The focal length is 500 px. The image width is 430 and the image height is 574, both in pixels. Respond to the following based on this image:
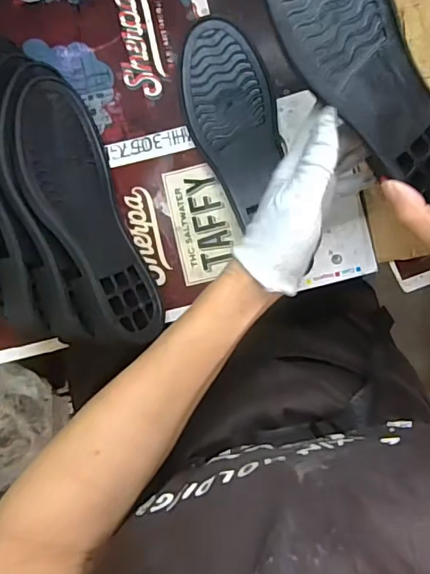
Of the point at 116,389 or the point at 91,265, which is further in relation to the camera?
the point at 91,265

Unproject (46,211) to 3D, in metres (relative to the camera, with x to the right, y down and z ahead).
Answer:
(-0.127, -0.061, 0.400)

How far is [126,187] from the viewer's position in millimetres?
463

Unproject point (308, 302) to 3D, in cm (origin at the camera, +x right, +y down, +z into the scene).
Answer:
(10.4, 1.5, 54.2)

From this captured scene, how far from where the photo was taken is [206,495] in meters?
0.275

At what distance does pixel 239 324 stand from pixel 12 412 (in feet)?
2.690

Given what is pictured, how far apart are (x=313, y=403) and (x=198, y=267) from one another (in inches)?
6.03

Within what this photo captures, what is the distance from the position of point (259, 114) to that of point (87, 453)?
29.5 centimetres

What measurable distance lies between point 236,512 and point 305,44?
263 millimetres

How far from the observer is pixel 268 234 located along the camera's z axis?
309mm

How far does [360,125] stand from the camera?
31.2cm

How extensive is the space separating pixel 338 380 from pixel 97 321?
0.204 meters

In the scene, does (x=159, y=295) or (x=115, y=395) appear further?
(x=159, y=295)

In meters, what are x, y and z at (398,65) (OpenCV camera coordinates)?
(0.123, -0.148, 0.304)

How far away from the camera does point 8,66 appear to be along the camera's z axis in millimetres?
414

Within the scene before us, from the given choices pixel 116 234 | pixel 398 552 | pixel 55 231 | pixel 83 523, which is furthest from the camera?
pixel 116 234

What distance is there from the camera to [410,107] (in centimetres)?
31.0

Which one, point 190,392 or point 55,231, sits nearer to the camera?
point 190,392

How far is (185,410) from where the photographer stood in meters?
0.342

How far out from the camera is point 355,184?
370 millimetres

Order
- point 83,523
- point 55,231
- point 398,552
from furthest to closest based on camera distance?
1. point 55,231
2. point 83,523
3. point 398,552

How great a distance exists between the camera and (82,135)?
0.447 meters

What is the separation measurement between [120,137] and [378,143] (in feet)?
0.826
